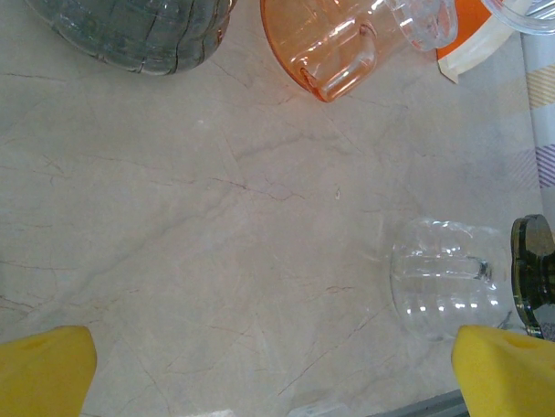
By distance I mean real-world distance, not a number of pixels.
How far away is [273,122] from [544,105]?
0.787 meters

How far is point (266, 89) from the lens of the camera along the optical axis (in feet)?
0.798

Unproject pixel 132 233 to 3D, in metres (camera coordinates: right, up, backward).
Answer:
(-0.070, -0.012, -0.171)

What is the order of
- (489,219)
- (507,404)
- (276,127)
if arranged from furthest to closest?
1. (489,219)
2. (276,127)
3. (507,404)

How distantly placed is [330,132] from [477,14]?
28.3cm

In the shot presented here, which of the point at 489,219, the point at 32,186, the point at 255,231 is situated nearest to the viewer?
the point at 32,186

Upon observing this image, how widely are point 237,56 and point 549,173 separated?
76.8 centimetres

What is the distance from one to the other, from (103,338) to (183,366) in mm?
43

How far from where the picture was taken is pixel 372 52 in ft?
0.659

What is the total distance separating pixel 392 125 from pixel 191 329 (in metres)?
0.269

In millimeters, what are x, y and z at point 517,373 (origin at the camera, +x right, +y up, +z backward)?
(48, -33, -71)

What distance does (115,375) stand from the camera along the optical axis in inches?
6.16

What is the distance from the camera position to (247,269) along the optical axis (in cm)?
21.2

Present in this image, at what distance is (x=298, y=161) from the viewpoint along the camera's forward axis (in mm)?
254

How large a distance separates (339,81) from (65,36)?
0.141 metres

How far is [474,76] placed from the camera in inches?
20.74

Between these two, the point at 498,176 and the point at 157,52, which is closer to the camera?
the point at 157,52

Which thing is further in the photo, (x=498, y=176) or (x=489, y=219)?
(x=498, y=176)

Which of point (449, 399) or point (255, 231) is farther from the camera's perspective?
point (449, 399)

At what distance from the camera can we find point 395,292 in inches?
11.78

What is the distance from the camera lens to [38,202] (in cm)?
14.7

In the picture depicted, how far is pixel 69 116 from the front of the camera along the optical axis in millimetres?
159

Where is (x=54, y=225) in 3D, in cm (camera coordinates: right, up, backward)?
(-9.5, -0.7, -14.9)
